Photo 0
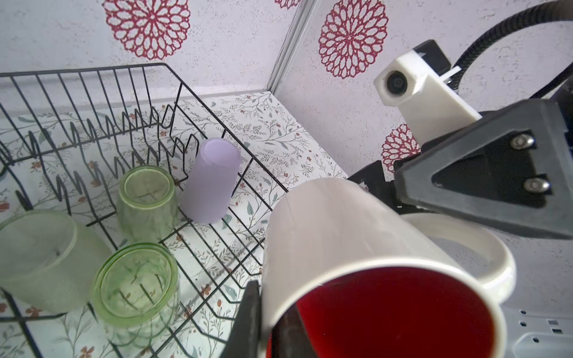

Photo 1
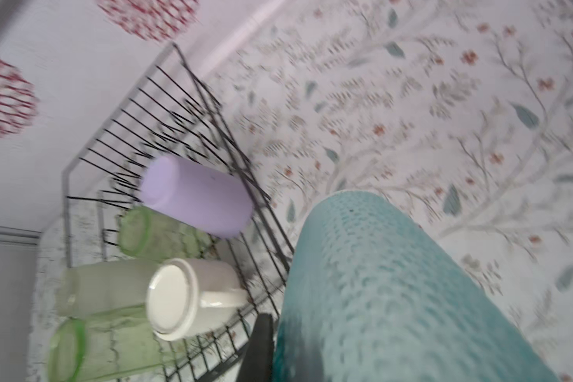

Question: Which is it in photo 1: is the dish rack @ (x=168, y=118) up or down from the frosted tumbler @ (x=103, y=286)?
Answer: up

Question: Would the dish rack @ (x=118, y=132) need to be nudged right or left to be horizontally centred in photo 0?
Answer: right

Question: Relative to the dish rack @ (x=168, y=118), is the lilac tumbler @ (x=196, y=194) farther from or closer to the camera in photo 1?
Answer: closer

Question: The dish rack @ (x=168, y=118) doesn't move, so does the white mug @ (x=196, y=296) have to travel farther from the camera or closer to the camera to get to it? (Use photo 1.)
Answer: farther

